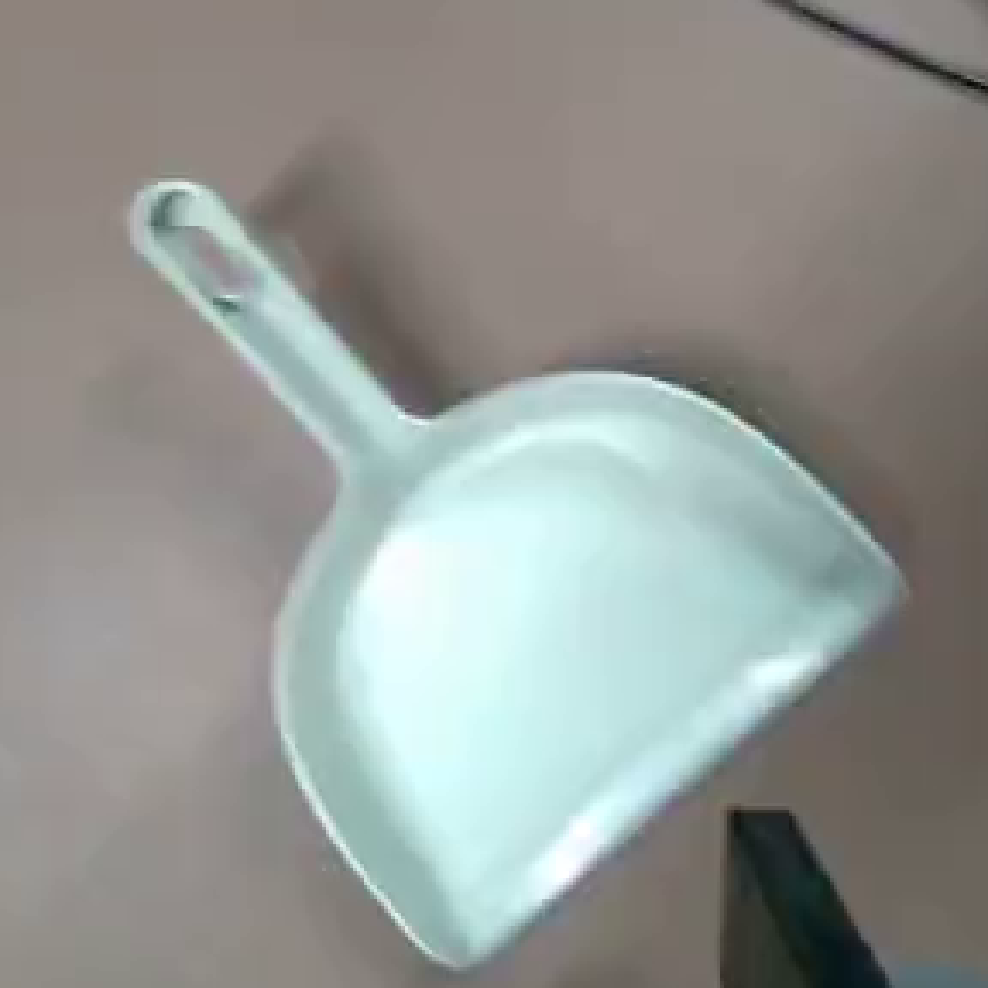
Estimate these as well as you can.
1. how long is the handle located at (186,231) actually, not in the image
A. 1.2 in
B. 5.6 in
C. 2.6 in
B
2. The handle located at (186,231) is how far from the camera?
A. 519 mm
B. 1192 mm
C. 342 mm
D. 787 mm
A
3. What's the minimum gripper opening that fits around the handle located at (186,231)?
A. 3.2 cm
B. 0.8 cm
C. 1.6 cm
A
